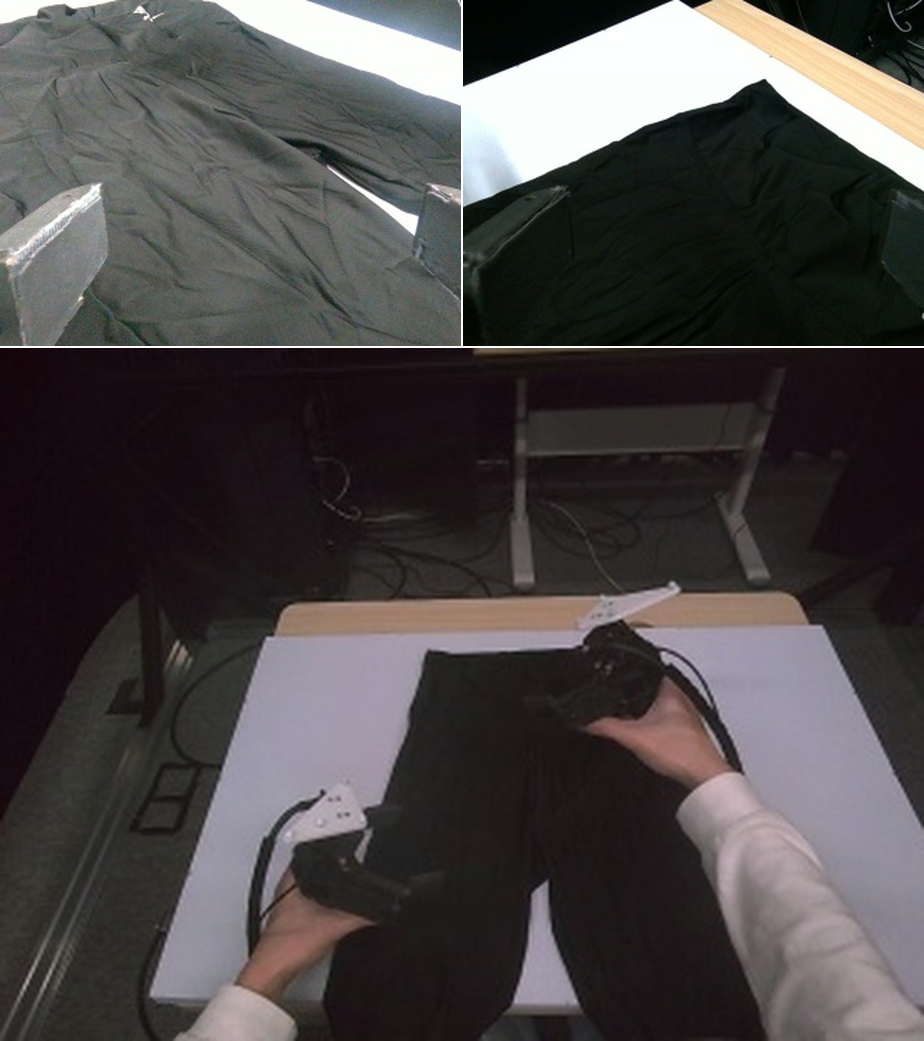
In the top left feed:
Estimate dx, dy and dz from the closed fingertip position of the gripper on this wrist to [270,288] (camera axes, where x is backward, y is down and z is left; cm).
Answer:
(-4.0, 4.9, -0.9)

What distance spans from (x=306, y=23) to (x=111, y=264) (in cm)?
42.2

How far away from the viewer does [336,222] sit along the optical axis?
7.33 inches

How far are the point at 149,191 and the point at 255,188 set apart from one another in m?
0.065

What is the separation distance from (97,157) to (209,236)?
0.089 m

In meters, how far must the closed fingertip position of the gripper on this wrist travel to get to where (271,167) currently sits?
0.100

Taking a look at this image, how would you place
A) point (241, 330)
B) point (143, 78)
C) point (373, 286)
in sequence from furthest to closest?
point (143, 78), point (373, 286), point (241, 330)

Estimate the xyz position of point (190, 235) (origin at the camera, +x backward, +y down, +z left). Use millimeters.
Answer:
(-168, 34, 21)

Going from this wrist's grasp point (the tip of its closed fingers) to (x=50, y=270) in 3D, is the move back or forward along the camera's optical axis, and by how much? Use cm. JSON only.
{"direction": "back", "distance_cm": 5.2}

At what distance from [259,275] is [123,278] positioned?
66mm

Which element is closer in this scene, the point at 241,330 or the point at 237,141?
the point at 241,330

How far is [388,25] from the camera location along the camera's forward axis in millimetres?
494

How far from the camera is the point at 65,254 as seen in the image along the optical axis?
66 mm

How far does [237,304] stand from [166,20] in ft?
1.063

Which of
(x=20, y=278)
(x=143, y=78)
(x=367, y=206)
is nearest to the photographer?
(x=20, y=278)

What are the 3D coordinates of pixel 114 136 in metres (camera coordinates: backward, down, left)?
(-0.211, -0.025, 0.078)

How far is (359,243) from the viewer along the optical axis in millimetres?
179

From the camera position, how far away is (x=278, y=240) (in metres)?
0.174

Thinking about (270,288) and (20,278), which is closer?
(20,278)

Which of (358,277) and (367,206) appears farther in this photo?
(367,206)

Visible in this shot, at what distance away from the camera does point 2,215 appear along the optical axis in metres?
0.154

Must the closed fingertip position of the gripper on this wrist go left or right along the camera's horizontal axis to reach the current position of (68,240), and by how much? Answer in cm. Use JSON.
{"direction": "left", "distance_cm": 4.5}

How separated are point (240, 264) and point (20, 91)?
201 millimetres

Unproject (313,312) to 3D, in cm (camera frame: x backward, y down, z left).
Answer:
(-14.8, 6.6, -3.9)

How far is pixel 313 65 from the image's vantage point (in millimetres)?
343

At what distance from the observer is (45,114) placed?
0.214m

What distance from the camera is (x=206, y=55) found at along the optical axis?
1.035 ft
